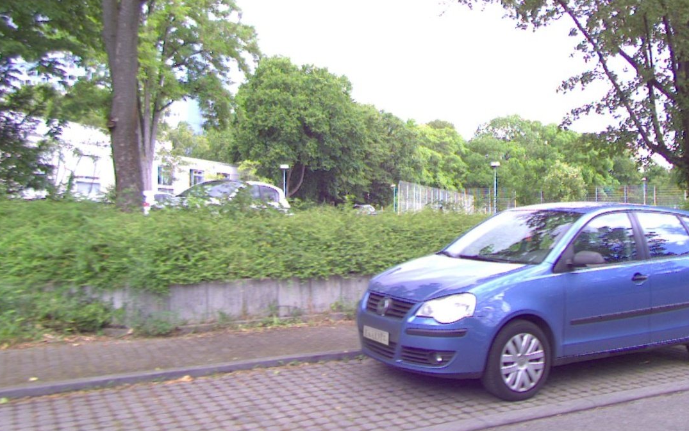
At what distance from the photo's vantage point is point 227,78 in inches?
1342

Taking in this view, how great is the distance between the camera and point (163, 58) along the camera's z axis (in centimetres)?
3123

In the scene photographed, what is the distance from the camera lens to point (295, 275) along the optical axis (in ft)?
24.4

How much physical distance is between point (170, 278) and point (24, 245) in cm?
180

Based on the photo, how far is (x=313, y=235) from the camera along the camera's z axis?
7.96 meters

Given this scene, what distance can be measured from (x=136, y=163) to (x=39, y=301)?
4.28 meters

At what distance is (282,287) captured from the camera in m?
7.29

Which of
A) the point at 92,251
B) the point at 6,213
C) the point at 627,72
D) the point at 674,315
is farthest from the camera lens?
the point at 627,72

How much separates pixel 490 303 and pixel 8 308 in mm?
4942

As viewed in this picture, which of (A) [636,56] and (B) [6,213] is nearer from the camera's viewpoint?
(B) [6,213]

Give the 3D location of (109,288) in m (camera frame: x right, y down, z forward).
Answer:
(-2.45, 0.73, 6.76)

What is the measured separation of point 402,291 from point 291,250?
2966 mm

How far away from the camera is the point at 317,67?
206 ft

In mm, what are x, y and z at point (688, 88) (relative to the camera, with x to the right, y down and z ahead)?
(5997, -2137, 10674)

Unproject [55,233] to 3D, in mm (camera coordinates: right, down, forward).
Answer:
(-3364, 196, 7560)

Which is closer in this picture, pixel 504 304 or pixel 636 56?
pixel 504 304

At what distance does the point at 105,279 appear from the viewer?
6.79 m

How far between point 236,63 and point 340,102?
2428 centimetres

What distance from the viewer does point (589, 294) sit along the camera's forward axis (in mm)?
5002

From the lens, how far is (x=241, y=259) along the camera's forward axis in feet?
24.0

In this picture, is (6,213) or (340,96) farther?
(340,96)

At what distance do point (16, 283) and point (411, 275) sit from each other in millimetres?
4572

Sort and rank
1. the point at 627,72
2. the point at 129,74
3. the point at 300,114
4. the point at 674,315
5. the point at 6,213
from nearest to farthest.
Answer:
1. the point at 674,315
2. the point at 6,213
3. the point at 129,74
4. the point at 627,72
5. the point at 300,114
